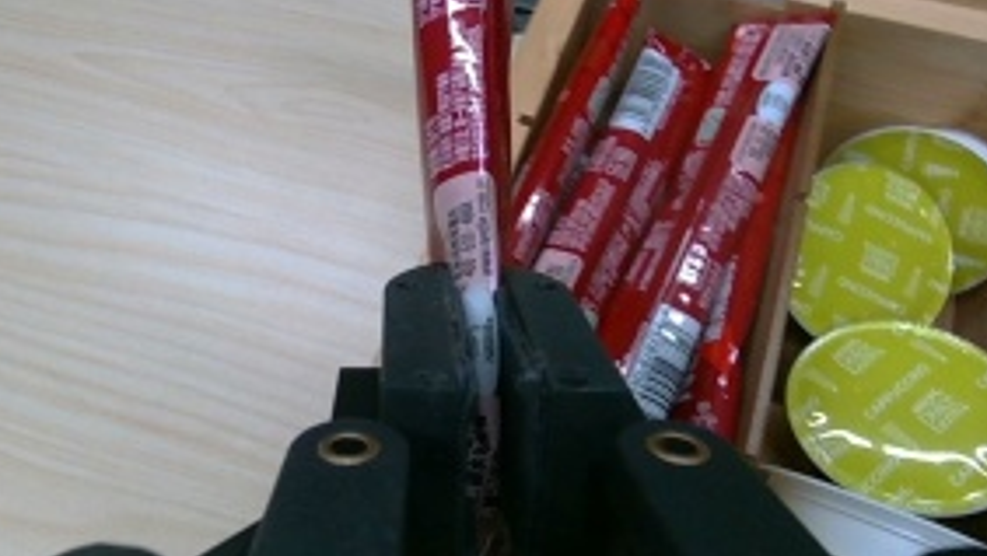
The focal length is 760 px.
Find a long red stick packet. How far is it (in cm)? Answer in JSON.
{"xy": [656, 361], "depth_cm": 16.8}
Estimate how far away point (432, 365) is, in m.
0.08
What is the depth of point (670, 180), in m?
0.20
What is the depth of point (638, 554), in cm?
6.7
